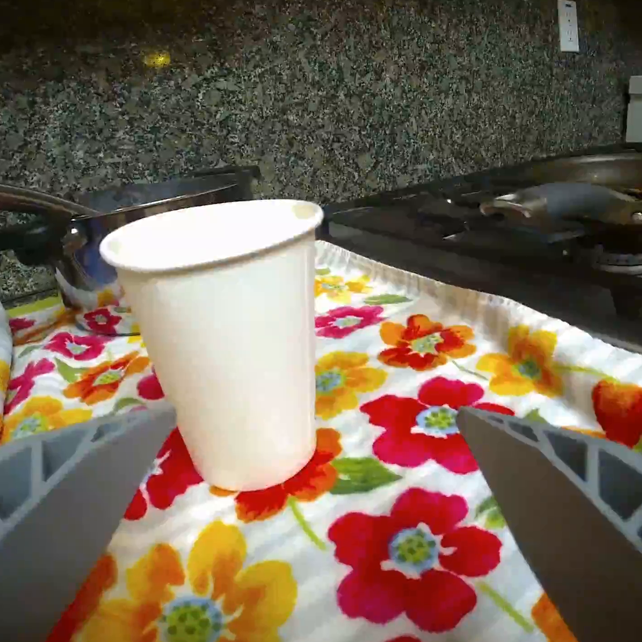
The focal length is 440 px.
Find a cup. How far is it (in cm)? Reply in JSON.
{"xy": [216, 281], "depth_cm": 13.4}
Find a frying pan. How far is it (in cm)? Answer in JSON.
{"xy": [639, 190], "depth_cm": 30.0}
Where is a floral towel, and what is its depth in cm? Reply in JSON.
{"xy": [357, 600], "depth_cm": 12.9}
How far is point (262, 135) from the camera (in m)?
0.63
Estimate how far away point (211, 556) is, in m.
0.15
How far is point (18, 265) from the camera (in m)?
0.52
